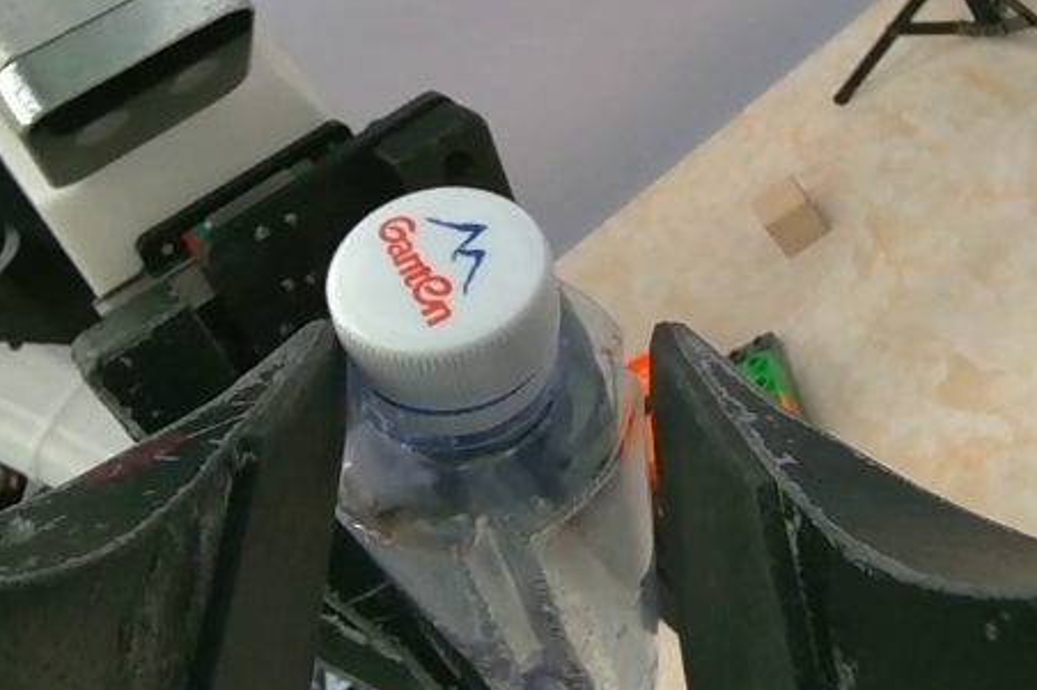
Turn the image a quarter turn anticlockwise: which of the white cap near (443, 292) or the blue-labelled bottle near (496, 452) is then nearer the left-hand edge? the white cap
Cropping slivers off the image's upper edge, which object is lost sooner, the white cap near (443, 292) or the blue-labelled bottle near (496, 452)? the white cap
